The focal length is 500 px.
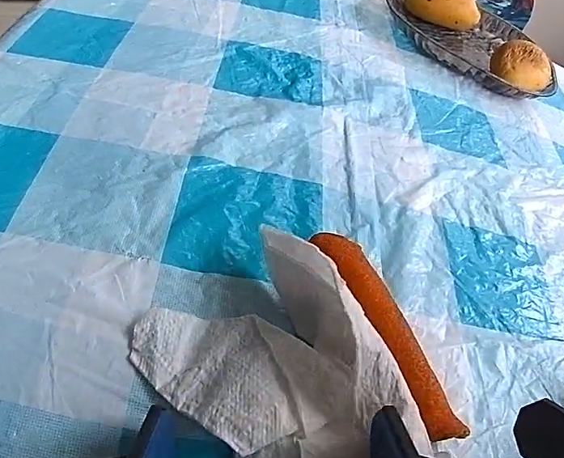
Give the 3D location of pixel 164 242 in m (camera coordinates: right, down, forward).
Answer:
(-0.039, 0.004, 0.162)

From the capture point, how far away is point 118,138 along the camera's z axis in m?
0.191

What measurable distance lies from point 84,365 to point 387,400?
8.2 cm

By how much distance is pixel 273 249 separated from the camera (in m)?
0.150

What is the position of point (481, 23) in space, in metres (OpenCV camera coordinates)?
(0.174, -0.186, 0.391)

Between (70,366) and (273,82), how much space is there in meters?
0.176

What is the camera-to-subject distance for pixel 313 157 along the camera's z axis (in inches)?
8.38

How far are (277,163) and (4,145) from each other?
4.38 inches

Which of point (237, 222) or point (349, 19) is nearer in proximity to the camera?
point (237, 222)

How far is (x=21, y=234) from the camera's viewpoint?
149 mm

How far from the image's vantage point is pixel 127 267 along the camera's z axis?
15.1 centimetres

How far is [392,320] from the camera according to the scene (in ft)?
0.466

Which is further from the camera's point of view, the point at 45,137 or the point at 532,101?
the point at 532,101

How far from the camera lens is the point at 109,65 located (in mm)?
227

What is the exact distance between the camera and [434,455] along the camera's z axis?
0.432 ft

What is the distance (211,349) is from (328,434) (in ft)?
0.135

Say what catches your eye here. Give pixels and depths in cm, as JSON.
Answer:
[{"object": "crumpled white tissue", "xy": [273, 392], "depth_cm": 12.7}, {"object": "checkered tabletop", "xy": [78, 108], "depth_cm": 19.9}]

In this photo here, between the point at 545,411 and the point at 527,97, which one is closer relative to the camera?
the point at 545,411
